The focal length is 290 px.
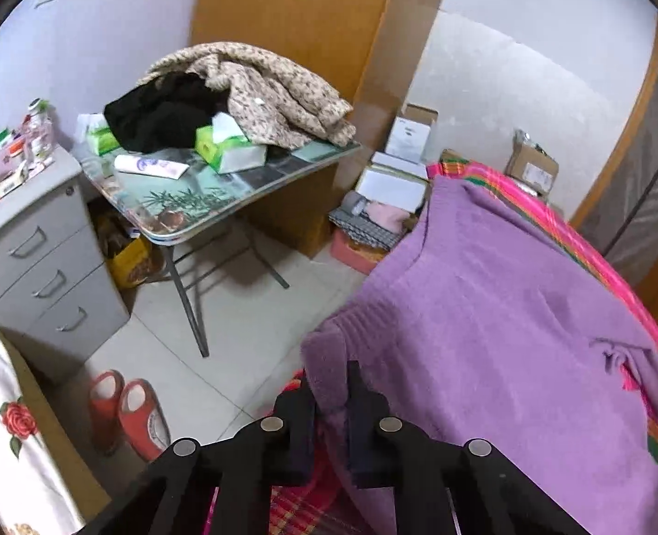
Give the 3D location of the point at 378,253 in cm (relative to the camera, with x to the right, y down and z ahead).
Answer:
(19.2, -5.6, 111.0)

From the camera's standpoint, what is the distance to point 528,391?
0.13m

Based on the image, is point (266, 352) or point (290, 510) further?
point (266, 352)

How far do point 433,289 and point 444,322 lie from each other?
2.4 centimetres

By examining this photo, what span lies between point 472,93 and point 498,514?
4.501ft

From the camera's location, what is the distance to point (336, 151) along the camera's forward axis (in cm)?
65.0

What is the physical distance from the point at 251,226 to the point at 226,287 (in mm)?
357

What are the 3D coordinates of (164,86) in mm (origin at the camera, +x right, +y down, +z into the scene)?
(-333, -377, 426)

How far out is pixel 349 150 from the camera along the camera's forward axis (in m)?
0.67

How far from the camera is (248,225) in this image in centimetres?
123.8

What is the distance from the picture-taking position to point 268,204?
1133 mm

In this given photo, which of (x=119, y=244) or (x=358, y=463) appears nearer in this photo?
(x=358, y=463)

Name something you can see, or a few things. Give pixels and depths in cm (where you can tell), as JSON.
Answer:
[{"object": "folding table", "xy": [207, 194], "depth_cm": 42.1}, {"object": "pink plaid sheet", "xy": [554, 235]}, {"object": "purple sweater", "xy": [499, 309], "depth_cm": 16.6}]

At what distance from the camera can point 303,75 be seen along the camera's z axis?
1.694 ft

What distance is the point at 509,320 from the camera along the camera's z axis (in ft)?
0.53

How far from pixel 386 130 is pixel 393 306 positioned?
46.91 inches

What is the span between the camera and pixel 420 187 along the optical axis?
1.09m

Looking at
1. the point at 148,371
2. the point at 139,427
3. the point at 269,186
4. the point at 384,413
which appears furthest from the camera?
the point at 148,371
